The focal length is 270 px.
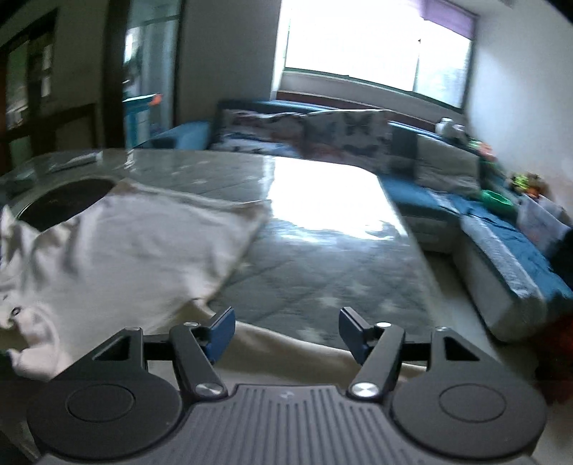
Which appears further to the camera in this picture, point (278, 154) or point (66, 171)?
point (278, 154)

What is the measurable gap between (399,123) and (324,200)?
2.022m

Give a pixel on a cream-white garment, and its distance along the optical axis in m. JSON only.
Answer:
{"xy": [118, 258], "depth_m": 0.246}

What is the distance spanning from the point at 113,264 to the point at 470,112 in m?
3.284

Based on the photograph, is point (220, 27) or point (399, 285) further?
point (220, 27)

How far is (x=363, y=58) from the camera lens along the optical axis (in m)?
2.141

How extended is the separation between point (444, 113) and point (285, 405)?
10.411 feet

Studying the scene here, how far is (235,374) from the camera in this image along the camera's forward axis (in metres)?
0.169

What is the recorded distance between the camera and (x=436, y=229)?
142.8 centimetres

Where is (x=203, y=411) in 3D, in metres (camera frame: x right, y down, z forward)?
(-0.018, 0.036, 0.048)

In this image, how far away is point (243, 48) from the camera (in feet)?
5.172

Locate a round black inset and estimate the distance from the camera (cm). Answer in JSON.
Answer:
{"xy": [68, 200], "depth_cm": 36.0}

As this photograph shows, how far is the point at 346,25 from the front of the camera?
6.368ft

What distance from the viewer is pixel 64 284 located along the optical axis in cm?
19.4

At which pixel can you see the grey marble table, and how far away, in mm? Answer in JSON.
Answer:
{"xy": [322, 258], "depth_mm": 296}

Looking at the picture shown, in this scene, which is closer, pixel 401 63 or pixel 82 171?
pixel 82 171

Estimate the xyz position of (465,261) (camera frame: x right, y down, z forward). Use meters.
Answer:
(1.057, 0.076, 1.328)

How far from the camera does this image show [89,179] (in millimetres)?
435

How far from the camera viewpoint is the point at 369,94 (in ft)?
7.377

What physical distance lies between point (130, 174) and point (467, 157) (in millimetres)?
2239
